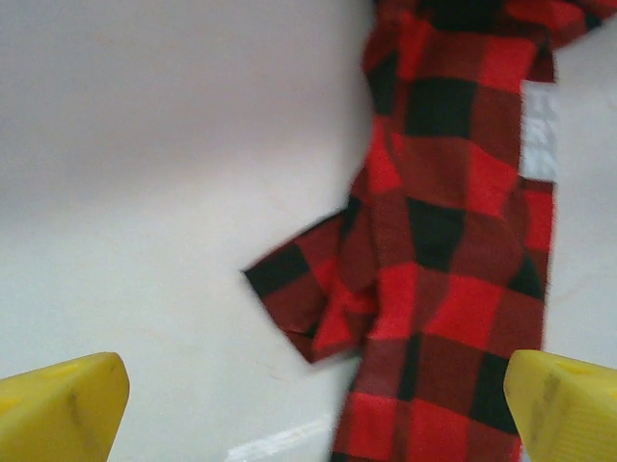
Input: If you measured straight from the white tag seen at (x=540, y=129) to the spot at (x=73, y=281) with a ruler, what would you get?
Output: 30.8 centimeters.
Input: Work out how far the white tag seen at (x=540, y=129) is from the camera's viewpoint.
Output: 25.5 centimeters.
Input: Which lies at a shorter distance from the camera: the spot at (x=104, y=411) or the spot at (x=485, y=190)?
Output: The spot at (x=104, y=411).
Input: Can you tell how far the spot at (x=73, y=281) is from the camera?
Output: 21.0 centimeters.
